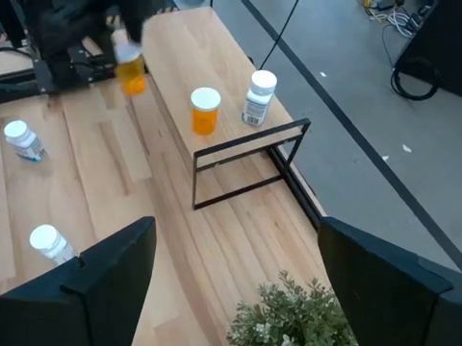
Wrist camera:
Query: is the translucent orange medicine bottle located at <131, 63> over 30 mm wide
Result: yes
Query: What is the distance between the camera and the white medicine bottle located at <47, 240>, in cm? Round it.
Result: Depth: 47 cm.
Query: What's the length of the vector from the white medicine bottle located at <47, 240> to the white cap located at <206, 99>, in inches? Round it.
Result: Close to 13 in.
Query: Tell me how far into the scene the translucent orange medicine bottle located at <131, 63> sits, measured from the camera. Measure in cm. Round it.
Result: Somewhere near 45 cm.
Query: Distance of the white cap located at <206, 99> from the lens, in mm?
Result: Close to 472 mm.
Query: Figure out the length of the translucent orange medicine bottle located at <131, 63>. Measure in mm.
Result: It's 80 mm long.
